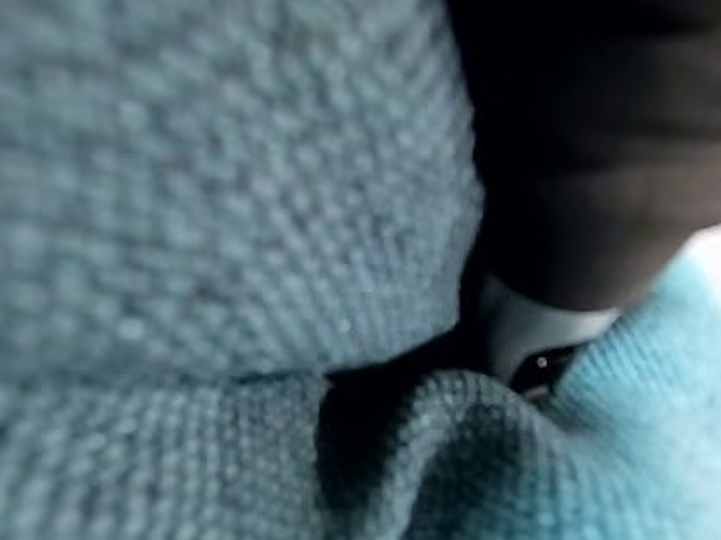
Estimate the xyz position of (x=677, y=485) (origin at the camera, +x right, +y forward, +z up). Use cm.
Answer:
(4.4, 7.0, -3.0)

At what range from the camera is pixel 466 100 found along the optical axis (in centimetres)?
6.1

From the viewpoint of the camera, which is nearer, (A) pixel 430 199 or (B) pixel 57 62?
(B) pixel 57 62

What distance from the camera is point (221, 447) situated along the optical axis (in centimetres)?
5.4

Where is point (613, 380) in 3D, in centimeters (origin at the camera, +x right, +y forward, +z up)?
(4.0, 8.0, -1.7)

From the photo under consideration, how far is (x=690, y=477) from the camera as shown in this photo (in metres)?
0.072

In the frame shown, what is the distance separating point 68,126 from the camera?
0.140 ft

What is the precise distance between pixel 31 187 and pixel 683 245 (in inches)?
2.68

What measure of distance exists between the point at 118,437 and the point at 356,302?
2.8cm

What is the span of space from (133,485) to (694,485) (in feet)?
0.234

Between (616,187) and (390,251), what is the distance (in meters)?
0.026

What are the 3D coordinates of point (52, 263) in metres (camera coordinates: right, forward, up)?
(-0.025, 0.043, 0.001)

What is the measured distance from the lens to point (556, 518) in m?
0.061

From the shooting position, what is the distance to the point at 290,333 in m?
0.059

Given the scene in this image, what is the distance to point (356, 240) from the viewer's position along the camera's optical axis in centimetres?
6.0

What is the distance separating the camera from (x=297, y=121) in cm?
5.2

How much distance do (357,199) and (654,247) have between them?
0.036 m

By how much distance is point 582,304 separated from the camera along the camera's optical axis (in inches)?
2.70

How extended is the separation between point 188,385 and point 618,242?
5.1 centimetres
